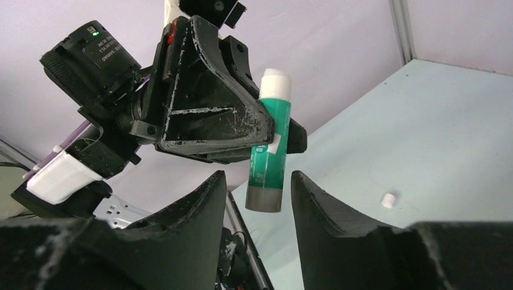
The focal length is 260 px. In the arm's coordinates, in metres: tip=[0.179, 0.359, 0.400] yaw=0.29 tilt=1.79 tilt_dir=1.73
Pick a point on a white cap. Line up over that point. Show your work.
White cap: at (276, 81)
Going straight down, the gripper lands at: (257, 175)
Gap right in the image: about 0.033 m
Gap up in the image: about 0.022 m
Image right, in the arm's axes = (cos(yaw), sin(yaw)) = (cos(0.29), sin(0.29)) = (0.958, 0.286)
Image up, in the arm's axes = (-sin(yaw), cos(yaw)) = (-0.286, 0.958)
Move = gap right * image right + gap up * image up = 0.033 * (0.958, 0.286) + 0.022 * (-0.286, 0.958) = (0.025, 0.031) m
Target = tip + move = (0.179, 0.359) + (0.025, 0.031) = (0.204, 0.390) m
Distance to move = sqrt(0.025^2 + 0.031^2) = 0.040 m
Lined up before the move (within 0.02 m)? 0.040 >= 0.02, so no
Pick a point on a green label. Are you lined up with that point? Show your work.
Green label: at (268, 154)
Going straight down, the gripper lands at: (257, 175)
Gap right in the image: about 0.014 m
Gap up in the image: about -0.005 m (as if seen from straight overhead; perspective puts the point's pixel above the landing spot)
Image right, in the arm's axes = (cos(yaw), sin(yaw)) = (cos(0.29), sin(0.29)) = (0.958, 0.286)
Image up, in the arm's axes = (-sin(yaw), cos(yaw)) = (-0.286, 0.958)
Move = gap right * image right + gap up * image up = 0.014 * (0.958, 0.286) + (-0.005) * (-0.286, 0.958) = (0.015, -0.001) m
Target = tip + move = (0.179, 0.359) + (0.015, -0.001) = (0.194, 0.358) m
Distance to move = sqrt(0.015^2 + (-0.001)^2) = 0.015 m
Lined up (within 0.02 m)? 0.015 < 0.02, so yes
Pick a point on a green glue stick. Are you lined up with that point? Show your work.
Green glue stick: at (264, 193)
Going straight down, the gripper lands at: (257, 175)
Gap right in the image: about 0.005 m
Gap up in the image: about -0.018 m
Image right, in the arm's axes = (cos(yaw), sin(yaw)) = (cos(0.29), sin(0.29)) = (0.958, 0.286)
Image up, in the arm's axes = (-sin(yaw), cos(yaw)) = (-0.286, 0.958)
Move = gap right * image right + gap up * image up = 0.005 * (0.958, 0.286) + (-0.018) * (-0.286, 0.958) = (0.010, -0.016) m
Target = tip + move = (0.179, 0.359) + (0.010, -0.016) = (0.189, 0.343) m
Distance to move = sqrt(0.010^2 + (-0.016)^2) = 0.019 m
Lined up (within 0.02 m)? 0.019 < 0.02, so yes
